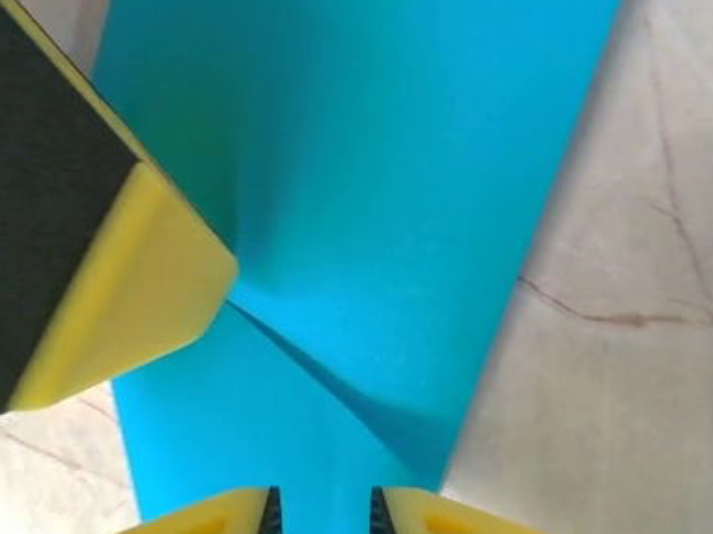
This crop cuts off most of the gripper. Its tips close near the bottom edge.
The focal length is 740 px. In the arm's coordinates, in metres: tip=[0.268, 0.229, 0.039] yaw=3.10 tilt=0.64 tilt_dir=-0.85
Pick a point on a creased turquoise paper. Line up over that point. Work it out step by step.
Creased turquoise paper: pixel (398, 116)
Going straight down, the gripper lands at: (409, 461)
Gap right in the image: about 0.000 m
Gap up in the image: about 0.055 m
Image right, in the arm's axes = (cos(yaw), sin(yaw)) = (cos(3.10), sin(3.10)) = (-0.999, 0.042)
Image up, in the arm's axes = (-sin(yaw), cos(yaw)) = (-0.042, -0.999)
Move = gap right * image right + gap up * image up = 0.000 * (-0.999, 0.042) + 0.055 * (-0.042, -0.999) = (-0.002, -0.055) m
Target = tip + move = (0.268, 0.229) + (-0.002, -0.055) = (0.266, 0.174) m
Length of the move = sqrt((-0.002)^2 + (-0.055)^2) = 0.055 m
Lined up already (within 0.02 m)? 0.055 >= 0.02, so no
